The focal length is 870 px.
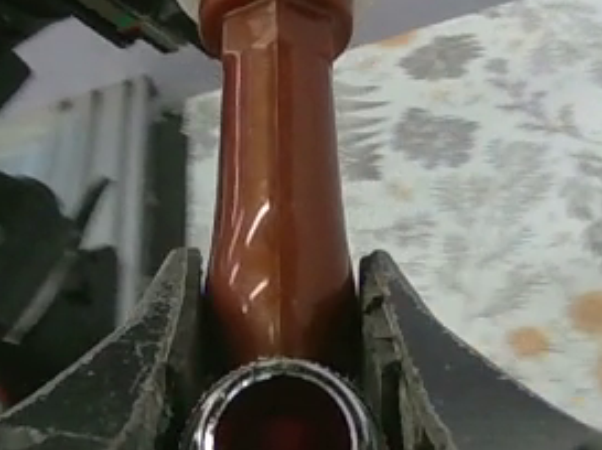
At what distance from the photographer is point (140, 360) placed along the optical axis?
3.85 inches

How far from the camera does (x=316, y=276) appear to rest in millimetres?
120

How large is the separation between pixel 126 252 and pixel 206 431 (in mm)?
509

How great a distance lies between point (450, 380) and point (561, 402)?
35.3cm

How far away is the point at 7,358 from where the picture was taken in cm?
45.2

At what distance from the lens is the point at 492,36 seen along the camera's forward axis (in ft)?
2.10

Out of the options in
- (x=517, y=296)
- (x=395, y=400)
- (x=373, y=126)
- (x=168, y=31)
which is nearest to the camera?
(x=395, y=400)

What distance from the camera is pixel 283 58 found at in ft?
0.43

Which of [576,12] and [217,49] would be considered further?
[576,12]

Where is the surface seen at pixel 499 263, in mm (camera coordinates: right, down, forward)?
(112, 21, 489)

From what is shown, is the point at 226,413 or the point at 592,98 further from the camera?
the point at 592,98

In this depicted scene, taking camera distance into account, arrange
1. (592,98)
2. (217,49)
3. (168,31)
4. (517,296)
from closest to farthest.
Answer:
(217,49) → (168,31) → (517,296) → (592,98)

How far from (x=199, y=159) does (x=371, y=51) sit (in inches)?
6.32

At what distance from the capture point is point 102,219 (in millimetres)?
623

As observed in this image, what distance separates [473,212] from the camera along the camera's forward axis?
52.2 centimetres

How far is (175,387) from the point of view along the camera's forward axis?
9.6cm

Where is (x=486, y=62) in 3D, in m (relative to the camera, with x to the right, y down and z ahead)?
(0.134, -0.118, 0.621)

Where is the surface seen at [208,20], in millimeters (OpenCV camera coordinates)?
(-15, -34, 143)

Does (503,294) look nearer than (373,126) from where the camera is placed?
Yes

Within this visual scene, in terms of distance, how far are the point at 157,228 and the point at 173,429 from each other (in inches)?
20.82

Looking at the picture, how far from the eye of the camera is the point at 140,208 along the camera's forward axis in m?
0.62

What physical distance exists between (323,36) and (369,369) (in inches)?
2.23
